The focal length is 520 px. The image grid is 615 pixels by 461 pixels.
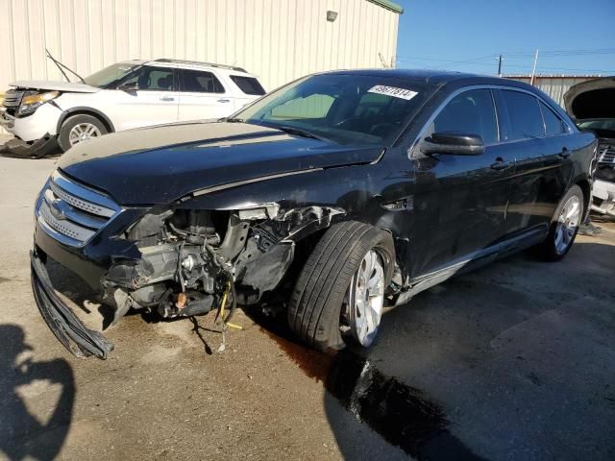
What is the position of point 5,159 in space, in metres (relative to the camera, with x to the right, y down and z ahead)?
(-5.21, -1.22, 8.97)

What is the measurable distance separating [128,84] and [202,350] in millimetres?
7692

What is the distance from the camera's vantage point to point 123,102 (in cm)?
931

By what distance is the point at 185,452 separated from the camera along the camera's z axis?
2.23 meters

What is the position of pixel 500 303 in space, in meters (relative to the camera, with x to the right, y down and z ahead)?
(1.54, 0.58, 4.16)

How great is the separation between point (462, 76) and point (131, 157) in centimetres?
255

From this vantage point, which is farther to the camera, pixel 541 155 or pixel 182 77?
pixel 182 77

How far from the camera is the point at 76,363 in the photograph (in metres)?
2.82

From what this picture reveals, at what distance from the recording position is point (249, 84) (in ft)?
35.6

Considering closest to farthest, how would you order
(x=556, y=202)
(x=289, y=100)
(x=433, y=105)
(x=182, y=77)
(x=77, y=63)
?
(x=433, y=105) → (x=289, y=100) → (x=556, y=202) → (x=182, y=77) → (x=77, y=63)

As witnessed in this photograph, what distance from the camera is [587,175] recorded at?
17.7 ft

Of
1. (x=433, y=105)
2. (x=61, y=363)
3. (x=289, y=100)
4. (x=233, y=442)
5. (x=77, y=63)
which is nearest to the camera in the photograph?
(x=233, y=442)

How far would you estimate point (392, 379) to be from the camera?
2932mm

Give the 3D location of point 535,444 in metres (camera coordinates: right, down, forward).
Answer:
(1.09, 1.02, 2.48)

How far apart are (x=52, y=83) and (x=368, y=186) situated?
8.10 metres

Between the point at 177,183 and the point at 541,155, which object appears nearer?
the point at 177,183

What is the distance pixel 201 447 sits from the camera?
7.47 feet

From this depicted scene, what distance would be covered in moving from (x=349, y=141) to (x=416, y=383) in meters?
1.49

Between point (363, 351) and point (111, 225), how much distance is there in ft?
5.43

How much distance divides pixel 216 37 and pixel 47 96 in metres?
7.29

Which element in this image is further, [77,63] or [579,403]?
[77,63]

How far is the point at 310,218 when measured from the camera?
273 centimetres

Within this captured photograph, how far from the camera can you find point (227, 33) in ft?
49.9
